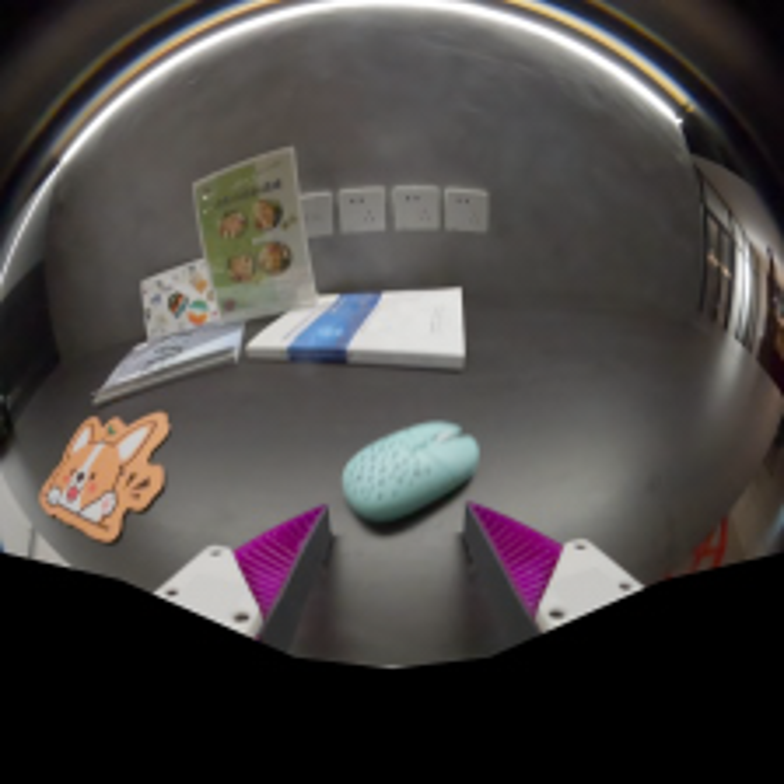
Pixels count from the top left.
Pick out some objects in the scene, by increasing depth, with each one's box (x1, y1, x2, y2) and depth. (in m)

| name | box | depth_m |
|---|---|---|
| white booklet | [94, 326, 245, 406] | 0.404 |
| white booklet | [245, 287, 466, 371] | 0.418 |
| white booklet | [192, 147, 315, 322] | 0.437 |
| white wall socket | [301, 192, 336, 238] | 0.498 |
| white wall socket | [340, 186, 385, 234] | 0.505 |
| white wall socket | [392, 186, 441, 231] | 0.511 |
| white wall socket | [444, 189, 490, 234] | 0.513 |
| white patterned card | [140, 259, 220, 340] | 0.525 |

